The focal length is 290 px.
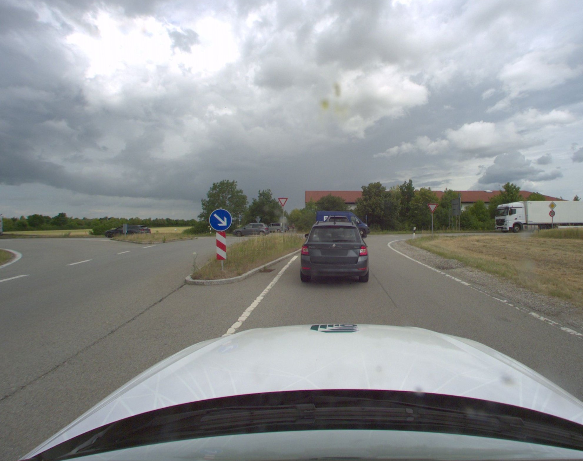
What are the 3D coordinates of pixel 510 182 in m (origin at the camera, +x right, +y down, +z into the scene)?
(37.61, -7.98, 43.87)

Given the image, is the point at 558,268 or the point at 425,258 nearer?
the point at 558,268

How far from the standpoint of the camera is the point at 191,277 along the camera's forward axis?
746 cm

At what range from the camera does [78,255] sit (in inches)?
595

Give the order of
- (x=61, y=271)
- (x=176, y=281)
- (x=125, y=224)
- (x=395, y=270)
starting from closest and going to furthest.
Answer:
(x=176, y=281)
(x=395, y=270)
(x=61, y=271)
(x=125, y=224)

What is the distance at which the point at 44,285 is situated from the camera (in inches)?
322

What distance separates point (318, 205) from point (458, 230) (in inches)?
980

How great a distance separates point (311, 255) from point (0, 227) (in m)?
45.3

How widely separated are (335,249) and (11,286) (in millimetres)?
8197

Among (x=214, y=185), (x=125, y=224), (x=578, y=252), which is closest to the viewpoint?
(x=578, y=252)

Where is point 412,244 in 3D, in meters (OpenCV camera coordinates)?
(7.50, 0.83, 16.78)

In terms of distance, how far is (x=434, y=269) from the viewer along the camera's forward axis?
26.9ft

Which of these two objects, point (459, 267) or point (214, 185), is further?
point (214, 185)

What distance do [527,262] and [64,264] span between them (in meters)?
17.0

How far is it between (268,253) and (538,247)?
14.4 meters

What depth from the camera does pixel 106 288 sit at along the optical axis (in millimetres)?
7361

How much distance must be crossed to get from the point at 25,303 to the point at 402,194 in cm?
5261

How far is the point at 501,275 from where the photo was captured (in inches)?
275

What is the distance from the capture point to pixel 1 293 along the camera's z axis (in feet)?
24.1

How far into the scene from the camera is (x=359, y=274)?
20.0 feet

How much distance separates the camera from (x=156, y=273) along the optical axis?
29.7ft

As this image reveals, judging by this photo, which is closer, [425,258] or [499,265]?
[499,265]

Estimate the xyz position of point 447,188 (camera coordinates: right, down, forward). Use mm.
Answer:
(30170, -7922, 51125)
